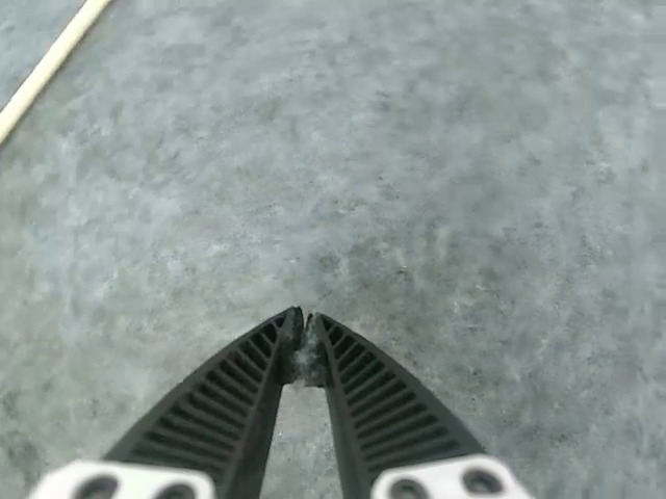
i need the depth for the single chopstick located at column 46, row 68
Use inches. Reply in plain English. The z-distance from the camera to the single chopstick located at column 46, row 68 is 7 inches.
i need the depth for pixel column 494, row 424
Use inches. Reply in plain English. The z-distance from the camera to pixel column 494, row 424 is 6 inches.
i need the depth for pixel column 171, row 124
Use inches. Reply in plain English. The z-distance from the camera to pixel column 171, row 124 is 7 inches.
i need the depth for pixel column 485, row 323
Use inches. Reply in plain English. The z-distance from the camera to pixel column 485, row 323 is 6 inches.
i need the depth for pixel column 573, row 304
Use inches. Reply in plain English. The z-distance from the camera to pixel column 573, row 304 is 6 inches.
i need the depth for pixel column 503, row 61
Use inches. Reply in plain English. The z-distance from the camera to pixel column 503, row 61 is 7 inches.
